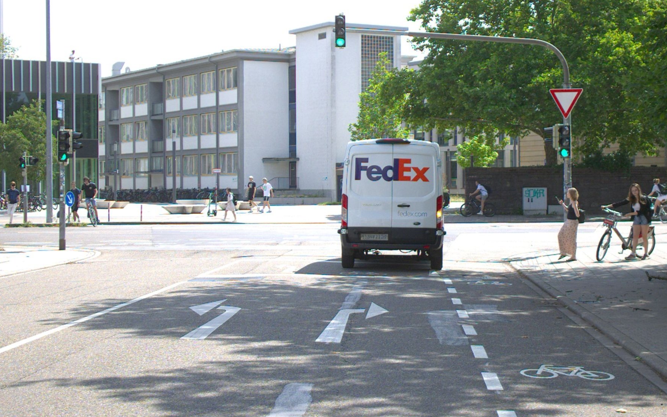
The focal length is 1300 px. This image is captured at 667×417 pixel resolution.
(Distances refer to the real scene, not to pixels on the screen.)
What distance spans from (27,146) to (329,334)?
194 ft

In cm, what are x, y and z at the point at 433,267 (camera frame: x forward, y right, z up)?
(2653, 205, -120)

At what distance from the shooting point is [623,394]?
10064 mm

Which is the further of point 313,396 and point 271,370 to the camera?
point 271,370

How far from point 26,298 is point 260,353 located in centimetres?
783

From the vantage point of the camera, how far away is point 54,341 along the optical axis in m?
13.2

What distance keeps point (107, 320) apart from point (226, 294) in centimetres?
387

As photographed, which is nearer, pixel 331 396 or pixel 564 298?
pixel 331 396

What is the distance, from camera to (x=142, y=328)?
47.2 feet

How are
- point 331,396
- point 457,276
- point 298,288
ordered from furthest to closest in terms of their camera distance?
point 457,276 → point 298,288 → point 331,396

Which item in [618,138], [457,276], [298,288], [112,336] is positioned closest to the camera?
[112,336]

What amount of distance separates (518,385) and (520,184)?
53647mm

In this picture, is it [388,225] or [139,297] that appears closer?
[139,297]

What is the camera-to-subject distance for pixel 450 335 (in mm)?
14136

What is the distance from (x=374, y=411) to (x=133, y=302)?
30.7 ft

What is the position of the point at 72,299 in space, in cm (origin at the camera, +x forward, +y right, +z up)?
(1865, -375, -129)

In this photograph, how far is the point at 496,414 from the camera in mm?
9045

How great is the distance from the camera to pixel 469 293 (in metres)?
20.1

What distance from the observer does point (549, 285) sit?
859 inches

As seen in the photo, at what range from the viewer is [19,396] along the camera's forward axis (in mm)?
9666

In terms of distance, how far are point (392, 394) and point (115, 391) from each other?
2133 mm

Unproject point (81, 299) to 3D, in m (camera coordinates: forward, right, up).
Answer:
(18.65, -3.62, -1.29)

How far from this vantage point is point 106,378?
1050 cm
